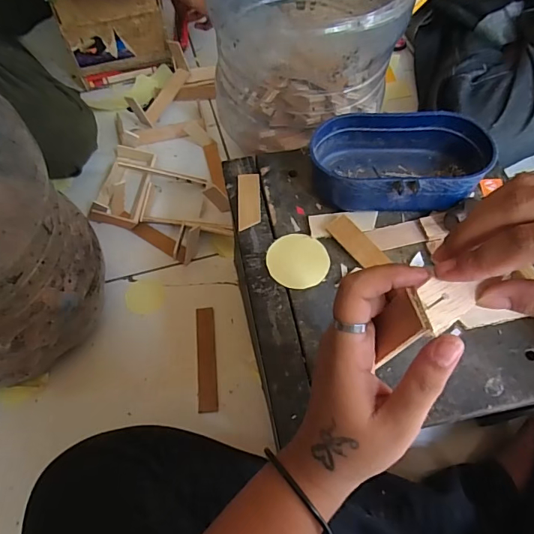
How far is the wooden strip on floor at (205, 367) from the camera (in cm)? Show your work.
Opposite edges: (205, 307), (208, 412)
Physical size ~ 13.4 cm
Apparent size = sqrt((208 - 205)**2 + (412 - 307)**2) = 105 px
Focal length ~ 420 px
Distance from the camera = focal length * physical size / apparent size = 420 * 13.4 / 105 = 53.6 cm
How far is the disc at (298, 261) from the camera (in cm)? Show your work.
Opposite edges: (265, 260), (330, 260)
Physical size ~ 5.7 cm
Apparent size = 330 - 265 = 65 px
Distance from the camera = focal length * physical size / apparent size = 420 * 5.7 / 65 = 36.8 cm
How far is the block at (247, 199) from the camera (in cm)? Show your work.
Opposite edges: (248, 173), (249, 228)
Physical size ~ 5.2 cm
Apparent size = sqrt((249 - 248)**2 + (228 - 173)**2) = 55 px
Distance from the camera = focal length * physical size / apparent size = 420 * 5.2 / 55 = 39.7 cm
